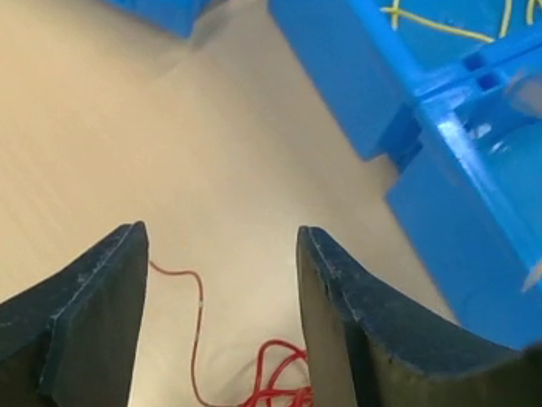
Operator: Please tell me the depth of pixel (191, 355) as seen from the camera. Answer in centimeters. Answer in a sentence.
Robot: The distance from the camera to pixel (191, 355) is 32.5 cm.
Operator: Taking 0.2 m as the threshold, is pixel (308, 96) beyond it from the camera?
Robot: yep
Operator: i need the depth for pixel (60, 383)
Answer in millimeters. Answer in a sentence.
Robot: Pixel (60, 383) sits 83 mm from the camera.
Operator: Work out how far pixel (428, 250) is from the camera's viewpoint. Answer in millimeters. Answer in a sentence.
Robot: Relative to the camera, pixel (428, 250) sits at a depth of 342 mm.
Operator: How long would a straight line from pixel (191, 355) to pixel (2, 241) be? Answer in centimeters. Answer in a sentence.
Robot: The straight-line distance between pixel (191, 355) and pixel (2, 241) is 12.3 cm.
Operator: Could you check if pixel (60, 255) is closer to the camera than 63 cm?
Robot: yep
